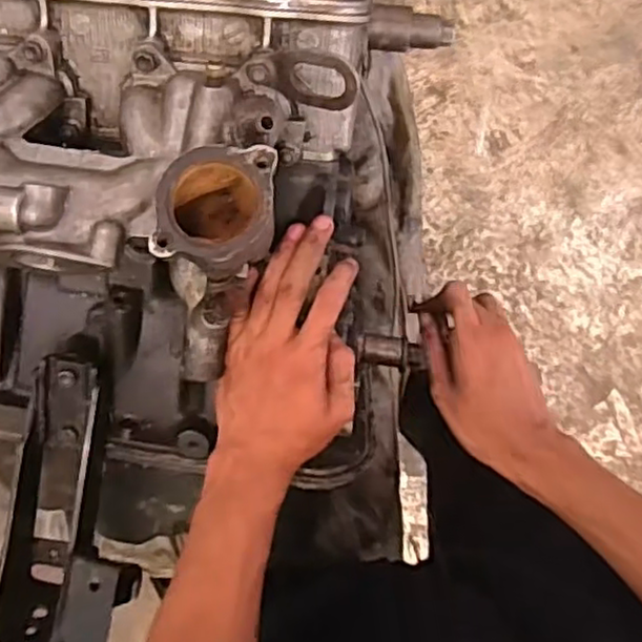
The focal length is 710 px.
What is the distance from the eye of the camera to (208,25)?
16.38 inches

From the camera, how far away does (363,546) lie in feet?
2.372

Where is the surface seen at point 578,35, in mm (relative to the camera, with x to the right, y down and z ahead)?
(419, -477, 1172)

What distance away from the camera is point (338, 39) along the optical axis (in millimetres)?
420

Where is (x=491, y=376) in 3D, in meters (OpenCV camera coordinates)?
(0.111, 0.031, 0.517)

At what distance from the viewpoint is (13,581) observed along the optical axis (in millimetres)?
511

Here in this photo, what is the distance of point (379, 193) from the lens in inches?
27.83

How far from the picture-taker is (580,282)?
124.9 cm

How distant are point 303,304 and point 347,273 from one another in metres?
0.035

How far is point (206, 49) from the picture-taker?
0.424m

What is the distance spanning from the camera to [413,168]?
708 mm

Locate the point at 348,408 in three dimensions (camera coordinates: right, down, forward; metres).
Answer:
(0.014, 0.052, 0.489)

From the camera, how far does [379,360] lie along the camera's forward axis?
58.8cm

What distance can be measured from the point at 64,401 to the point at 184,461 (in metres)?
0.096

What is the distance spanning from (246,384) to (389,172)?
31.3 centimetres

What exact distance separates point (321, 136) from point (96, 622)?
0.333 m
